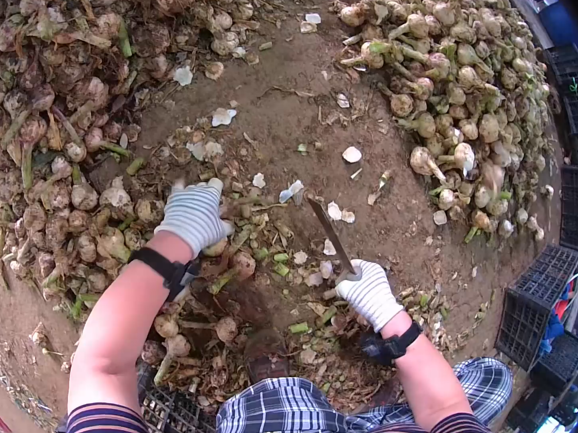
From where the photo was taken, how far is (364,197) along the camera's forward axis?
1.560ft

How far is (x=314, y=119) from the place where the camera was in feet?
1.475

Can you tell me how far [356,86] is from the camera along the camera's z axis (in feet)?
1.472

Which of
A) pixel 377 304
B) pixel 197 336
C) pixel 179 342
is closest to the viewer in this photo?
pixel 377 304

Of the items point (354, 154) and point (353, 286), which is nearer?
point (353, 286)

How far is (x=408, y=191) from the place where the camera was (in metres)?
0.496

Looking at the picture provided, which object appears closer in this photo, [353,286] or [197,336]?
[353,286]

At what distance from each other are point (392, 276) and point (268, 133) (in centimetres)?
39.8

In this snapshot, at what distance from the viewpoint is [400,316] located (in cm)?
30.6

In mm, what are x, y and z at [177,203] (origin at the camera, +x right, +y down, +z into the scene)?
(-153, -20, 318)

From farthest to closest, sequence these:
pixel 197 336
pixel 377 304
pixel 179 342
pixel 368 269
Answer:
pixel 197 336 → pixel 179 342 → pixel 368 269 → pixel 377 304

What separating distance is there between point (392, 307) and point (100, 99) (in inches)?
22.73

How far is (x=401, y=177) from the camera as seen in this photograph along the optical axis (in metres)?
0.489

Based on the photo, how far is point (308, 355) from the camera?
48.4cm

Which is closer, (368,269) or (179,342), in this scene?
(368,269)

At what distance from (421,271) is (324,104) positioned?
16.87 inches

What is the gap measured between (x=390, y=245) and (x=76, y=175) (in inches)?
25.24

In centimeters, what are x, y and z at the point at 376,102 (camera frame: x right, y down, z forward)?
(19.4, -24.3, 46.5)

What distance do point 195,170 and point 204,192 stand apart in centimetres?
10.9

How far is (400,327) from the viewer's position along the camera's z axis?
0.295 meters

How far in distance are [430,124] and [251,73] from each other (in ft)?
1.263

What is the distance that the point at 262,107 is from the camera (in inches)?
16.71

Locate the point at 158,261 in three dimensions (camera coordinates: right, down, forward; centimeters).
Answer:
(-15.2, 5.2, 25.7)
